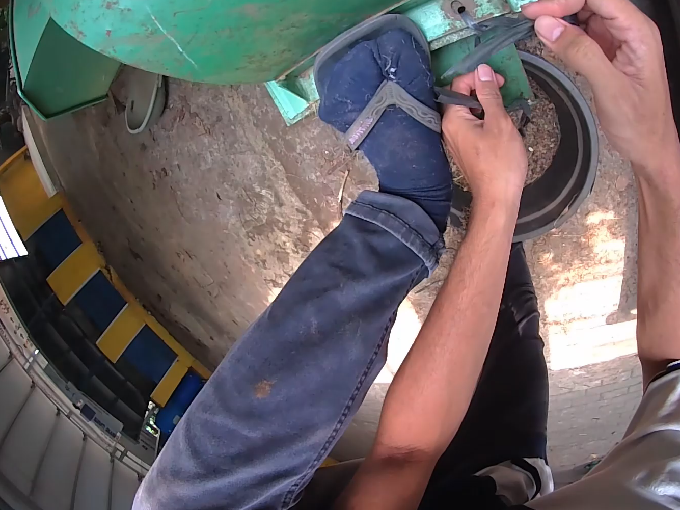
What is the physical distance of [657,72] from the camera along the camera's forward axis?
7.2 centimetres

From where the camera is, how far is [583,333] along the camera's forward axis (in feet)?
3.756

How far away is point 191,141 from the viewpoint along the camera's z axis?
1.452 meters

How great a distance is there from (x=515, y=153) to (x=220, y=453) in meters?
0.317

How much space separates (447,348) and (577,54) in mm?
245

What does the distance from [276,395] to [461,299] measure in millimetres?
171

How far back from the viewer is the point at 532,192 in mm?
848

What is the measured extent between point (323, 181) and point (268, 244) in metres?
0.548

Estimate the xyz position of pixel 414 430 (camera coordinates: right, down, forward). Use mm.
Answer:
(67, 171, 262)

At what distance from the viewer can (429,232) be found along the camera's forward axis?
278 mm

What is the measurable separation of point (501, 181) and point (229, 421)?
27.5cm

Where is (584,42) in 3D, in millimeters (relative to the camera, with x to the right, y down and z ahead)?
(113, -105, 89)

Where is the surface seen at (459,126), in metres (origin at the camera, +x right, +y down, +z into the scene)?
(0.101, -0.113, 0.242)

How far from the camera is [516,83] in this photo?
0.260 metres

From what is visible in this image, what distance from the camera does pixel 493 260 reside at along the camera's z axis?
0.813 feet

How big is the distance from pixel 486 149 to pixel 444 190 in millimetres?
67

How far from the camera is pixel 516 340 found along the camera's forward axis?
539 millimetres

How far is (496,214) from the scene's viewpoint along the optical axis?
0.237 m
